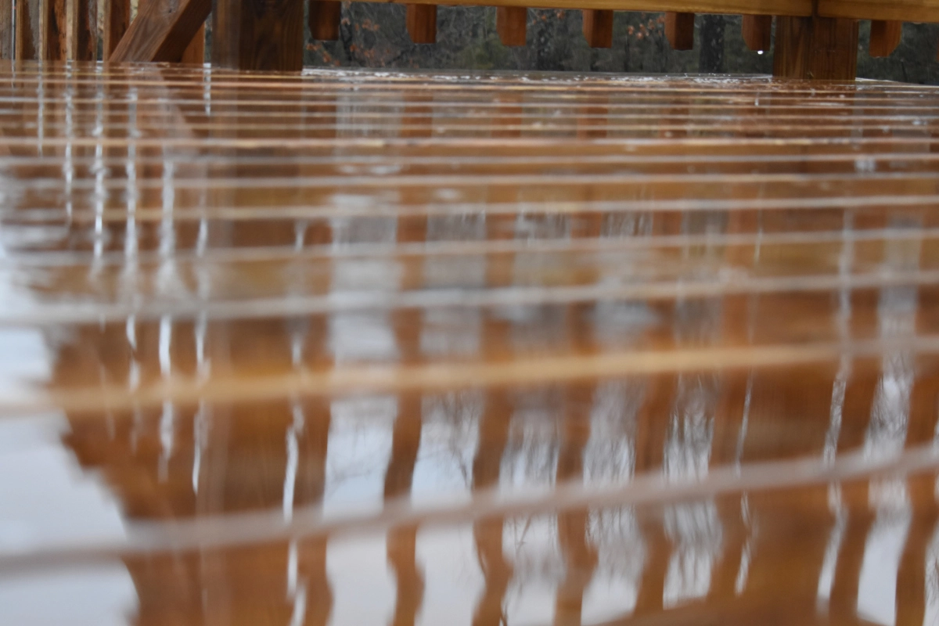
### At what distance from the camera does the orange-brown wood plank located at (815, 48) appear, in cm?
200.1 cm

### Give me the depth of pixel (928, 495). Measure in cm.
67.2 cm

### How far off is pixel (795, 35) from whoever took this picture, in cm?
201.5 cm

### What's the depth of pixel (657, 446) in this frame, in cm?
68.9 cm

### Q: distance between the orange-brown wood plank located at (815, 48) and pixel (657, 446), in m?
1.390 m

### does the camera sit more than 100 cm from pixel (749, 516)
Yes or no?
no

